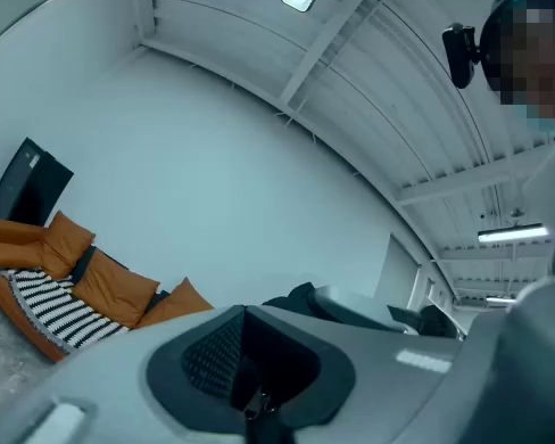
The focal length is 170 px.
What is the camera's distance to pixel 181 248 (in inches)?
48.77

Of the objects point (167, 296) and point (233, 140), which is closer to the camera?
point (167, 296)

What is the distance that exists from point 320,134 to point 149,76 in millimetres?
2087

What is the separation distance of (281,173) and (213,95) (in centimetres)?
117.2

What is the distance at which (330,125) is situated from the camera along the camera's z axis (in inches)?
73.85

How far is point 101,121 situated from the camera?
3.292 ft

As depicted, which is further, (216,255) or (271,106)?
(271,106)

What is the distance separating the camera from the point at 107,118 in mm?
1033

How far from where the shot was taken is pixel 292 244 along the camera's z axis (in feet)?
5.530

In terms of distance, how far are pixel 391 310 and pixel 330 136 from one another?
6.956 ft

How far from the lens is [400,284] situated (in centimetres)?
244.6

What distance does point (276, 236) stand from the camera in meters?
1.623

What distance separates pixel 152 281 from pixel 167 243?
1.093 feet

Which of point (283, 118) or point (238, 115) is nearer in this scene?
point (238, 115)

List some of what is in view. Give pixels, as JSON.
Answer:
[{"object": "sofa", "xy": [52, 298]}]

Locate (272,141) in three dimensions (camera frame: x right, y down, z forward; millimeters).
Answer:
(-36, -866, 1768)

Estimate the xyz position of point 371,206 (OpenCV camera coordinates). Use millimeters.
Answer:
(1300, -210, 2301)

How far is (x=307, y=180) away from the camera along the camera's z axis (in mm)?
1882
